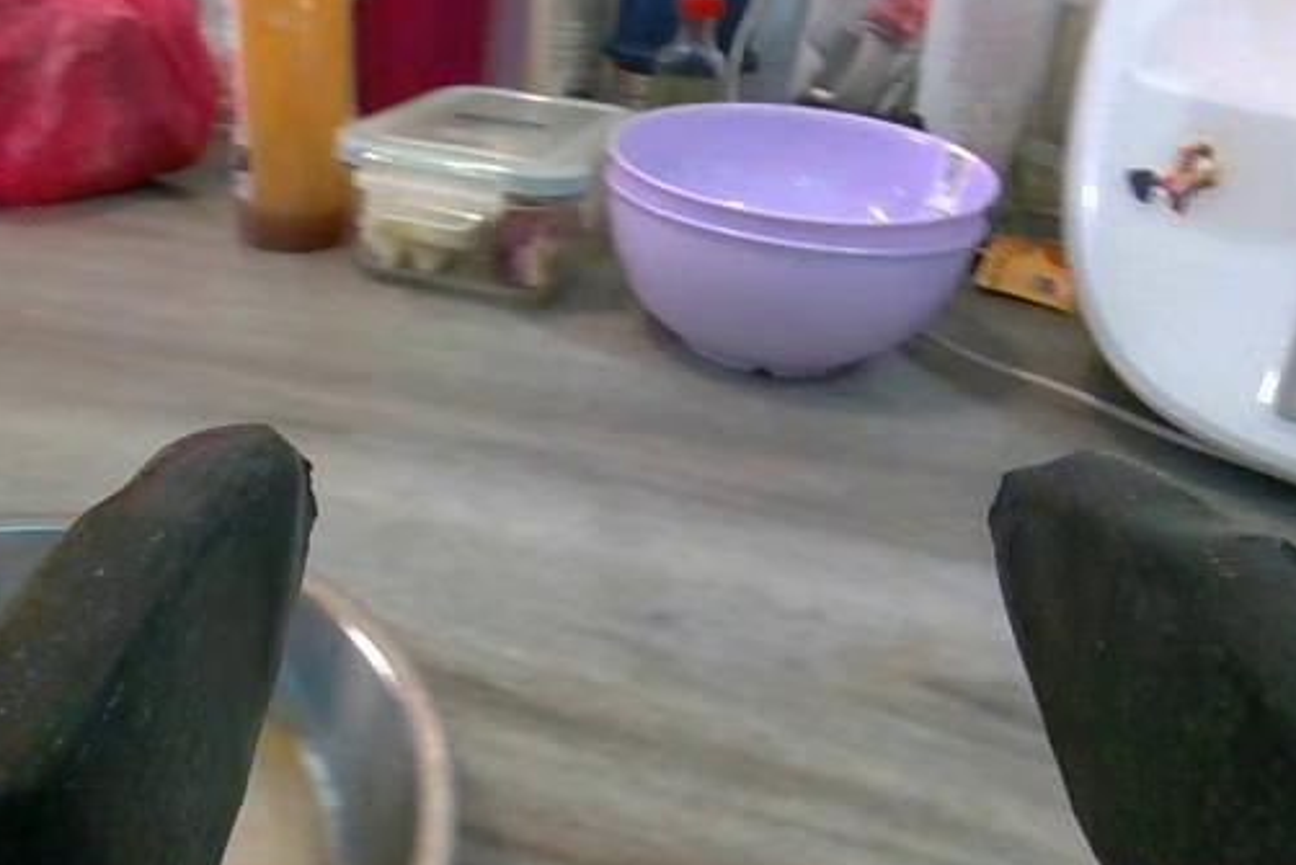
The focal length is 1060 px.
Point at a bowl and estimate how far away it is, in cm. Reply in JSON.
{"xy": [762, 305], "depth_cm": 36.7}
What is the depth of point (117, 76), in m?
0.502
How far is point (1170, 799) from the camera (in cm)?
7.3
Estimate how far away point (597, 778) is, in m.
0.218
